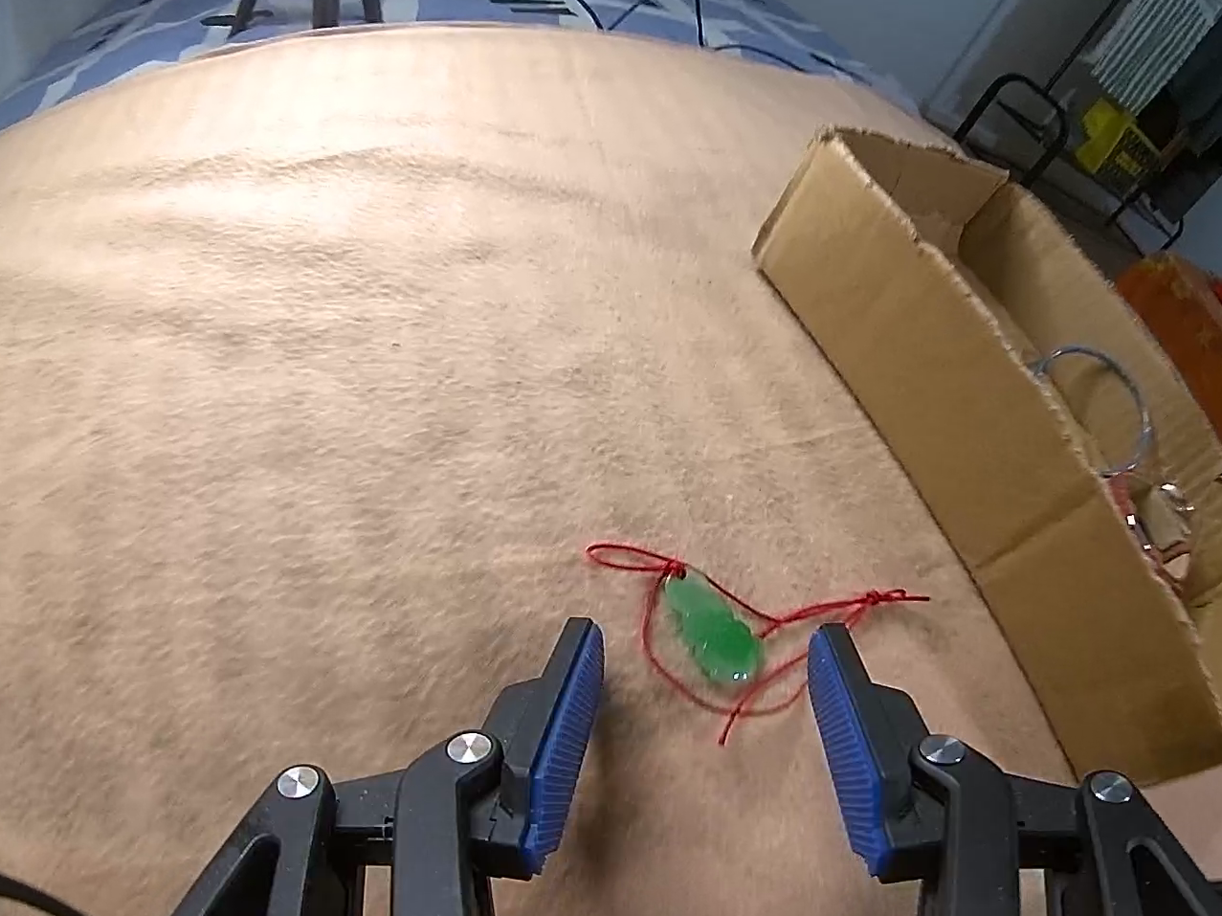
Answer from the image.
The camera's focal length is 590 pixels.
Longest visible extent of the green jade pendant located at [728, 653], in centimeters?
Around 3 cm, longest side.
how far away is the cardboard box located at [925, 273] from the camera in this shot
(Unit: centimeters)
It's about 16 cm away.
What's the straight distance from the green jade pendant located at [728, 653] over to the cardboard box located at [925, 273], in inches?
5 in
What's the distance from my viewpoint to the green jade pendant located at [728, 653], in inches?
6 in.
